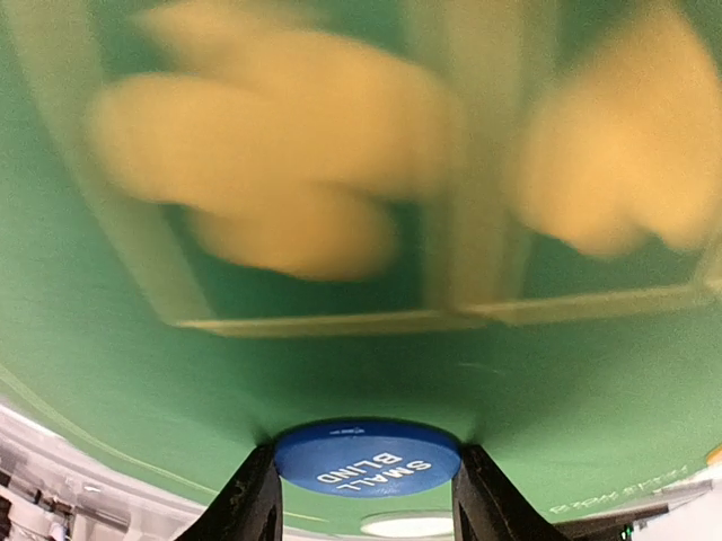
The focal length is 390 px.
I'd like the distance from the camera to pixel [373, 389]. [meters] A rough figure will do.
About 0.07 meters.
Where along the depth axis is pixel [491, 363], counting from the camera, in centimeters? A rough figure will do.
About 6 centimeters.
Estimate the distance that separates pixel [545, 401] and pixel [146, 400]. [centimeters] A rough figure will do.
About 9 centimeters.
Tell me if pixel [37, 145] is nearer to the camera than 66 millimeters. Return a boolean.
True
